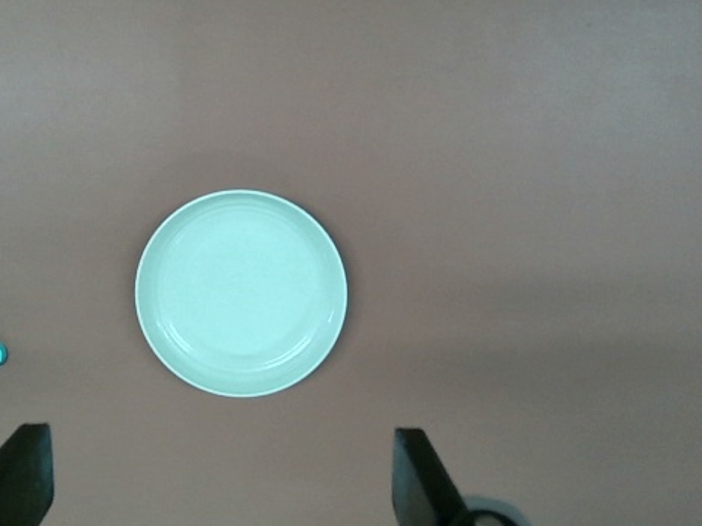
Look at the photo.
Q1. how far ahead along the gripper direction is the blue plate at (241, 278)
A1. approximately 15.6in

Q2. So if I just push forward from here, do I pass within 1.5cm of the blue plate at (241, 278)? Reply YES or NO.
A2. NO

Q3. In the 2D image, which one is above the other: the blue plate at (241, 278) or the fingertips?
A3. the blue plate at (241, 278)

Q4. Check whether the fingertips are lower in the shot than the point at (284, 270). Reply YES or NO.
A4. YES

